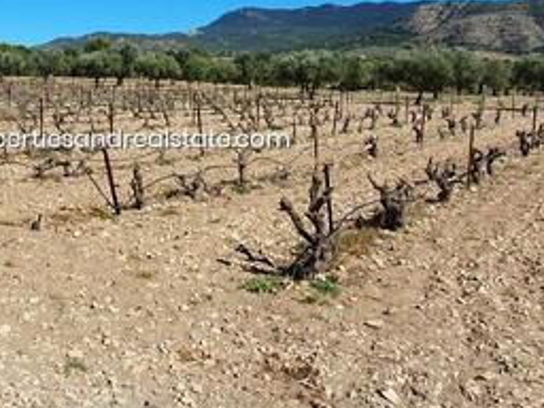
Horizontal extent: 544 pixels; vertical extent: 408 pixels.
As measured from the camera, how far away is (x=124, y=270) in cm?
848

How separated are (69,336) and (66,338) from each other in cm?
5

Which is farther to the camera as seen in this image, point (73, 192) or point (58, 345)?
point (73, 192)

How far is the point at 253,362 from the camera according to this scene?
6.37m

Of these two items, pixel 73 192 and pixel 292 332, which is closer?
pixel 292 332

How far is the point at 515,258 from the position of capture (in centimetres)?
1042

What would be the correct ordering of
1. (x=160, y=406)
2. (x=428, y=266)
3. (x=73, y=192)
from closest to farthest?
(x=160, y=406) → (x=428, y=266) → (x=73, y=192)

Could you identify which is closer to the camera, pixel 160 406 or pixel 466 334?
pixel 160 406

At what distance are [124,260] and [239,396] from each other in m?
3.70

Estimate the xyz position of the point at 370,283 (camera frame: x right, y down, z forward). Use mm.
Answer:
(1049, 935, 8869)

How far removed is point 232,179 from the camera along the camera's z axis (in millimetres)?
15319

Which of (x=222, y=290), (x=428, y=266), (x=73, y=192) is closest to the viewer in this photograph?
(x=222, y=290)

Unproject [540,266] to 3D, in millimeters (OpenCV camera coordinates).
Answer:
(3268, 755, 10118)

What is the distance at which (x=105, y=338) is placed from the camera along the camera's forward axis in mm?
6433

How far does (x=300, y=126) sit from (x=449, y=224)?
16.6 metres

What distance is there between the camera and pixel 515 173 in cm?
1865

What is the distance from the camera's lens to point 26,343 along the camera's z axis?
611 cm

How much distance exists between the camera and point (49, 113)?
1110 inches

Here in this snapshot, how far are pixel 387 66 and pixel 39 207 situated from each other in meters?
63.0

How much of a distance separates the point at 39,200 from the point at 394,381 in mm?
7941

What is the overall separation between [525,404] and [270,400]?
200 cm

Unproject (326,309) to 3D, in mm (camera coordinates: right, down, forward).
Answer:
(470, 1125, 7860)

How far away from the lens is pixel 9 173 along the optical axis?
1451 centimetres
